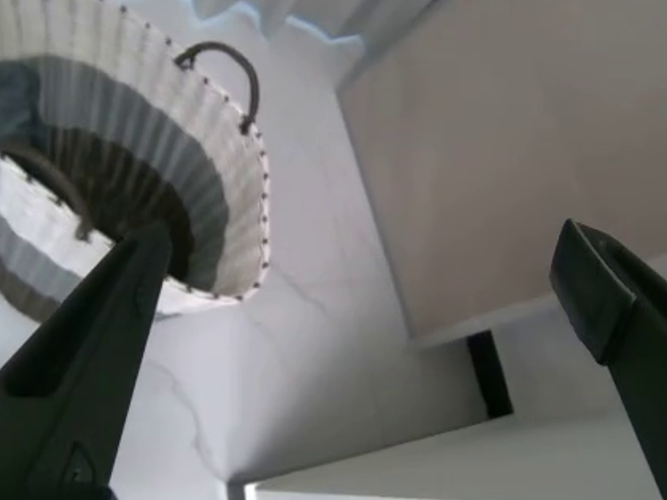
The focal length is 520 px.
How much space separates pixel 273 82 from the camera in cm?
141.2

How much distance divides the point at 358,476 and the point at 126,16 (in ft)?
2.589

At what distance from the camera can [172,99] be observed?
814 millimetres

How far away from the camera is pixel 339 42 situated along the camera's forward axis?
1597 mm

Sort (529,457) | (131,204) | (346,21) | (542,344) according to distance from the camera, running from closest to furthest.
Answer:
1. (529,457)
2. (131,204)
3. (542,344)
4. (346,21)

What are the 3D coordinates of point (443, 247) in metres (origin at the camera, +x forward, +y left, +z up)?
(1.288, -0.272, 0.007)

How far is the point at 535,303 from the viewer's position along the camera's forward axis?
1.112m

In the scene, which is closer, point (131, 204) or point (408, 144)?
point (131, 204)

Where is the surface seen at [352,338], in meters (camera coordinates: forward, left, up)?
(1.260, -0.045, -0.215)

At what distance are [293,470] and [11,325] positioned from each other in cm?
60.6

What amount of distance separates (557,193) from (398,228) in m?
0.433

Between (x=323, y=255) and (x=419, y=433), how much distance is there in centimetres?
50.1

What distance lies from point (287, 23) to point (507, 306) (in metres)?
1.029

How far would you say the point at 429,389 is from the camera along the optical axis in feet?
4.383

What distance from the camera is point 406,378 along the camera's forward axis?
1.311 meters

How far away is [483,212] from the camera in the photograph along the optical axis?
1203 mm

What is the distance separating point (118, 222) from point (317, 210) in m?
0.508

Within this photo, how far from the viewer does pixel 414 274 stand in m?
1.352

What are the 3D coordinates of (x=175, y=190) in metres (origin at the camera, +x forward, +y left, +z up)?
(0.967, 0.299, 0.114)

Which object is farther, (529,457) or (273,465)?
(273,465)

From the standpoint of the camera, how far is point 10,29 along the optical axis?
70.7 centimetres

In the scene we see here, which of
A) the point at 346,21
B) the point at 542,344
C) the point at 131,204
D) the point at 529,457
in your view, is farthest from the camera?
the point at 346,21

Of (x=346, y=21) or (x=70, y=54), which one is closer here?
(x=70, y=54)
